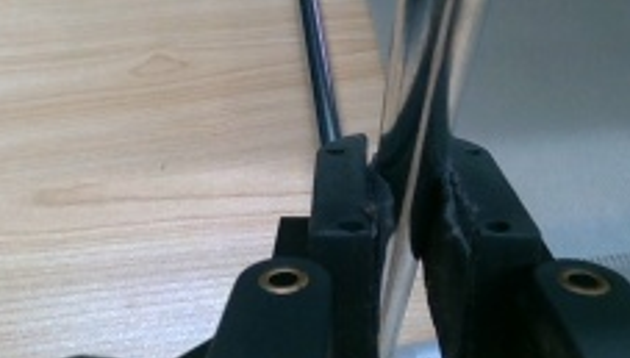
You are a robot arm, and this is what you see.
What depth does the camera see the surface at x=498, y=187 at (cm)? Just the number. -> 9
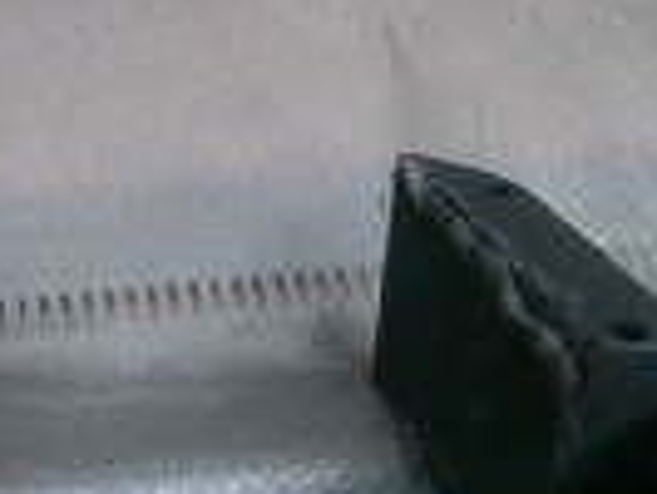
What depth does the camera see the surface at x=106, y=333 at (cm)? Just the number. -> 11
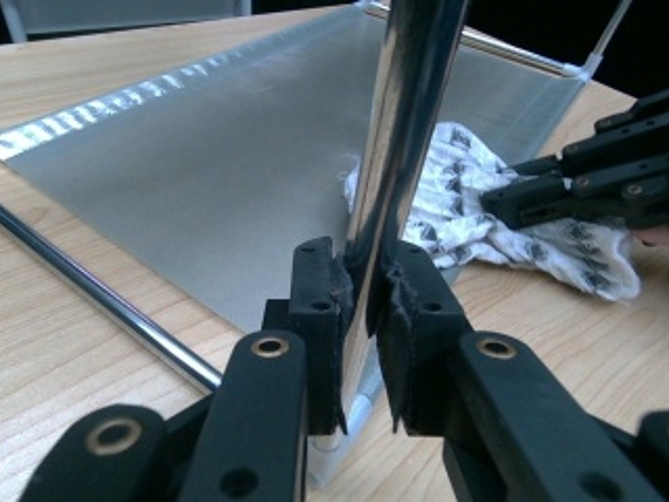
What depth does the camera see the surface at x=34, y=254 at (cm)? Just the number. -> 21
